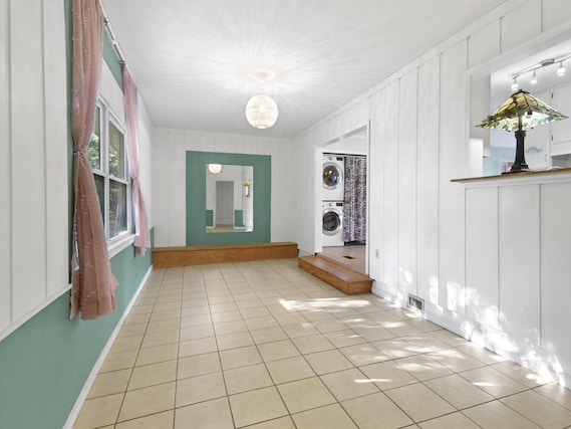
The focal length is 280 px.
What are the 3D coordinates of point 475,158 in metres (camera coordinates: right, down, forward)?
(1.70, -0.50, 2.47)

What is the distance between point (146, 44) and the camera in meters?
2.78

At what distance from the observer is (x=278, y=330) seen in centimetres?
274

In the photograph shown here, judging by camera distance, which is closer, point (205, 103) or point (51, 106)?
point (51, 106)

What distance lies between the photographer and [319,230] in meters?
5.58

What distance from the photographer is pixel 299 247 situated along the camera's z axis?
21.0 feet

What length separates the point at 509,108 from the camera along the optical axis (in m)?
2.19

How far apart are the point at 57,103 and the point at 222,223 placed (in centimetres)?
508

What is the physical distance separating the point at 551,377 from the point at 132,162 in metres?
4.25

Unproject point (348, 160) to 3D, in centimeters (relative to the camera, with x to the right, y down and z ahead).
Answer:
(155, -132, 677)

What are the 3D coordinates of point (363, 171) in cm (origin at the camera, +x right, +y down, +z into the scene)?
(194, -106, 683)

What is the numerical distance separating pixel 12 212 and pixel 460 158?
308 centimetres

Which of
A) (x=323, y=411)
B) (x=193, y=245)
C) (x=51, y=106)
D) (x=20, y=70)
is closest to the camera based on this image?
(x=20, y=70)

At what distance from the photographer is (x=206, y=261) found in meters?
5.78

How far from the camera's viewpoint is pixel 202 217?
6273mm

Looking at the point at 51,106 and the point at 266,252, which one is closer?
the point at 51,106

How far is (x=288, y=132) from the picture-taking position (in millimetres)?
6157

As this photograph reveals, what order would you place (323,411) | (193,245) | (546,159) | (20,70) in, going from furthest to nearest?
(193,245) → (546,159) → (323,411) → (20,70)

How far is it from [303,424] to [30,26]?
2315 millimetres

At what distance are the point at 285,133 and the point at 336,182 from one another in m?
1.67

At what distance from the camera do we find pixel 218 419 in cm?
159

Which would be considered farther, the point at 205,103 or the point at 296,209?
the point at 296,209

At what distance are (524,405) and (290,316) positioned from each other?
6.44ft
